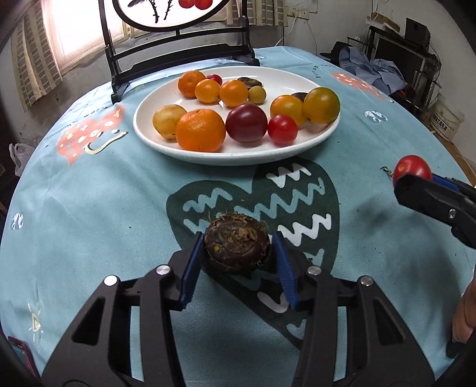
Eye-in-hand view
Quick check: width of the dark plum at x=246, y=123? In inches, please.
Around 1.5in, I'd say.

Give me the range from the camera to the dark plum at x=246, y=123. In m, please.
Its depth is about 0.154m.

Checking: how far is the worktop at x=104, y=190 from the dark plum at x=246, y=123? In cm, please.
15.8cm

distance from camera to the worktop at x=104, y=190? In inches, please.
Looks like 6.0in.

